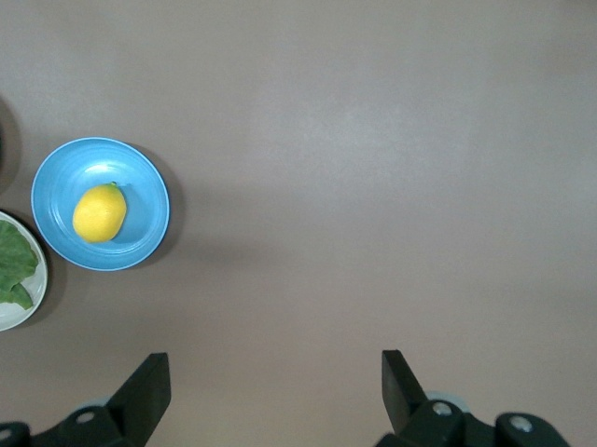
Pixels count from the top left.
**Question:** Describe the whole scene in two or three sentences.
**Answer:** A yellow lemon sits on a blue plate on a plain greyish-beige surface, and a white dish holding something green and leafy is partly visible at the left edge. Two black gripper fingers reach in from the bottom of the view. The right side of the surface is mostly empty.

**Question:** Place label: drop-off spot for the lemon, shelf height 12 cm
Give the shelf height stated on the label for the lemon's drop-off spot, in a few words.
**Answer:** 12 cm

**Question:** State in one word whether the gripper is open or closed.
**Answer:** Open

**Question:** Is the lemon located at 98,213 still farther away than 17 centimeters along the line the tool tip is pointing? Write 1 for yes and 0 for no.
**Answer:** 1

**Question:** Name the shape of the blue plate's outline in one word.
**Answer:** Round

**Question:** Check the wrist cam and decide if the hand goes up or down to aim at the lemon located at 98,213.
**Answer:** up

